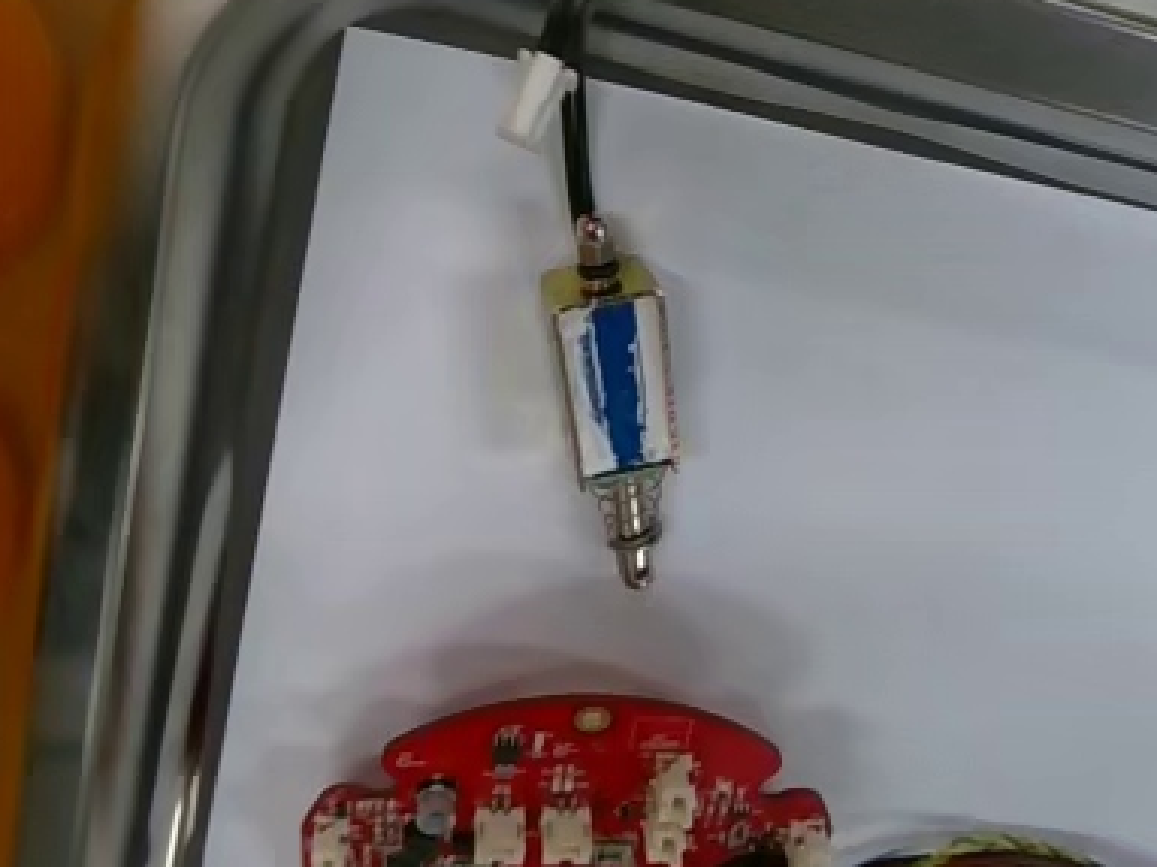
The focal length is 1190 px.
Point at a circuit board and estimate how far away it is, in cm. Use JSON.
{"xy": [548, 856], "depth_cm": 19.6}
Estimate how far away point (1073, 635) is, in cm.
20.8
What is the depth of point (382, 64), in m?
0.159
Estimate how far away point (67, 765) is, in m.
0.169
